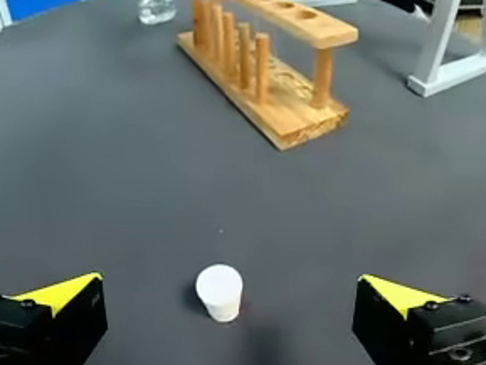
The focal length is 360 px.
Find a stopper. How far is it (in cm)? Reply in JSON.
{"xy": [221, 293], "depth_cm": 15.3}
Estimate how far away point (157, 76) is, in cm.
37.4
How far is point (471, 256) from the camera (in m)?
0.176
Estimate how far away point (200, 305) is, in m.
0.175
